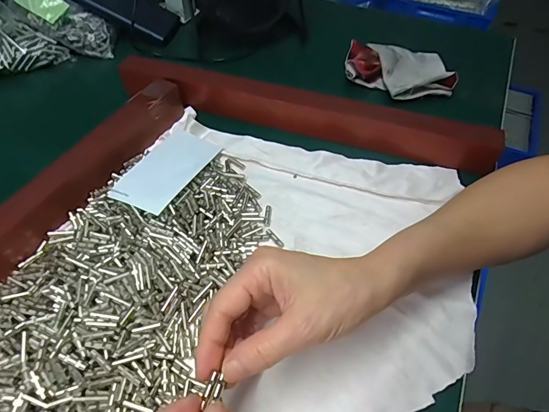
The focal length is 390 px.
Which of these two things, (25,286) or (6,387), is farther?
(25,286)

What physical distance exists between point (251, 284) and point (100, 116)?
1.396 ft

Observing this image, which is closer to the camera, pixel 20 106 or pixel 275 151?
pixel 275 151

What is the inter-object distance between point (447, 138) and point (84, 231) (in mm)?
328

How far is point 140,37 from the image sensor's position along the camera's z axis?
493 mm

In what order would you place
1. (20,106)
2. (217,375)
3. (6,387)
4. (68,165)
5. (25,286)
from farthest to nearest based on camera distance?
(20,106), (68,165), (25,286), (6,387), (217,375)

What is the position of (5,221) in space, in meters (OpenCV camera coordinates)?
(-0.227, 0.013, 0.333)

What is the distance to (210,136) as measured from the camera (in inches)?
15.88

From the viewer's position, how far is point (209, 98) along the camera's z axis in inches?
16.68

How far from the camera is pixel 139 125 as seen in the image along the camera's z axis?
0.378 m

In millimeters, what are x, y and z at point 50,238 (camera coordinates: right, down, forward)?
(-185, 27, 324)

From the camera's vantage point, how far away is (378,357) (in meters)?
0.268

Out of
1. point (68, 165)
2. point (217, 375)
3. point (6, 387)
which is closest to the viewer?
point (217, 375)

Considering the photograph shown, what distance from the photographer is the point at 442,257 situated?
254mm

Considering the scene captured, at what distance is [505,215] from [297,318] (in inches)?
6.73

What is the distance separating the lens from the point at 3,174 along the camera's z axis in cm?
50.7

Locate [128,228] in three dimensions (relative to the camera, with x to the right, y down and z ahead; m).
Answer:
(-0.119, 0.018, 0.320)

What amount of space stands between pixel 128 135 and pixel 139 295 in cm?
16.7

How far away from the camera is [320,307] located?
20.8 centimetres

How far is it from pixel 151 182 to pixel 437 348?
0.268 metres

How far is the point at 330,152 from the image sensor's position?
38.2 cm

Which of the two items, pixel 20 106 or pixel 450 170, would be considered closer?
pixel 450 170

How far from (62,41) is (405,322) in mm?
500
